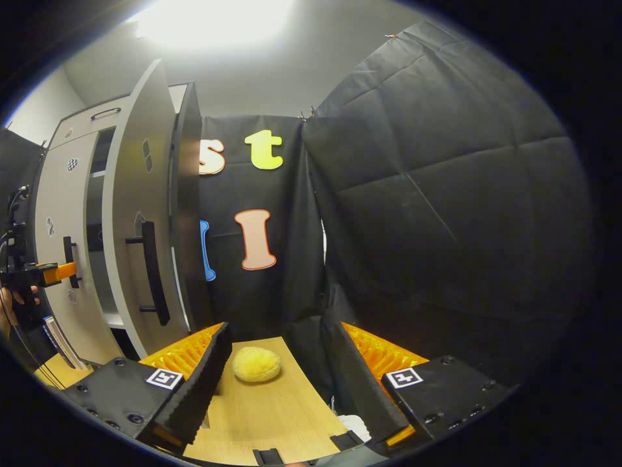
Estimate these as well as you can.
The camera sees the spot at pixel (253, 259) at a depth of 84.6 centimetres.
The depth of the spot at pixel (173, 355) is 7.6 centimetres.
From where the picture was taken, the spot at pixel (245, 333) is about 80.0 centimetres away.
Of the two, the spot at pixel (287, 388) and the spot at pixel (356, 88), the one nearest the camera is the spot at pixel (287, 388).
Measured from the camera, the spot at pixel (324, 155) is 81.7 centimetres away.
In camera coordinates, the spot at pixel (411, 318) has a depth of 52.9 centimetres.
